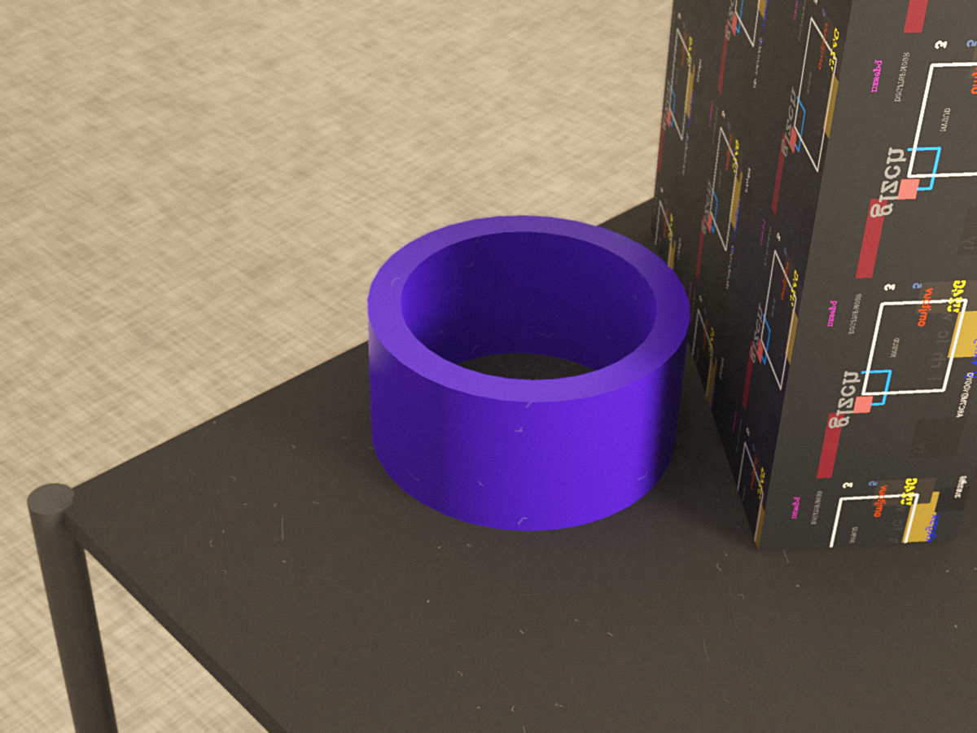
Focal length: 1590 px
Pixel (x=266, y=208) is at a depth of 118.6 cm.
The actual distance between pixel (x=208, y=166) and pixel (x=266, y=208) is close to 7.9 cm.
From the look of it, pixel (x=179, y=284) is 110.6 cm from the camera.
